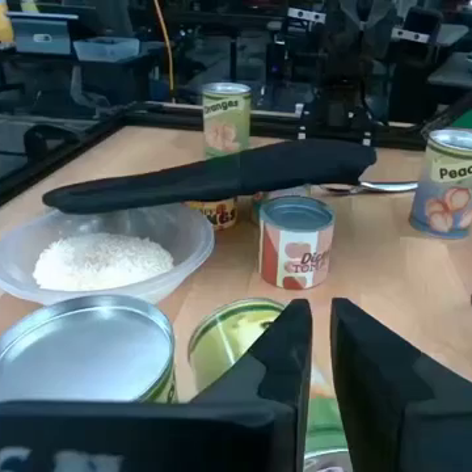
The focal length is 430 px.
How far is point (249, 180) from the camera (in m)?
0.374
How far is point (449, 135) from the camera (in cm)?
43.9
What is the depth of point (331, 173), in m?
0.374
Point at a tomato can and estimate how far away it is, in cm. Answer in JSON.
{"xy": [295, 216], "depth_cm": 34.8}
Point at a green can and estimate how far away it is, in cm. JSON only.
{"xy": [226, 97], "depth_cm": 48.2}
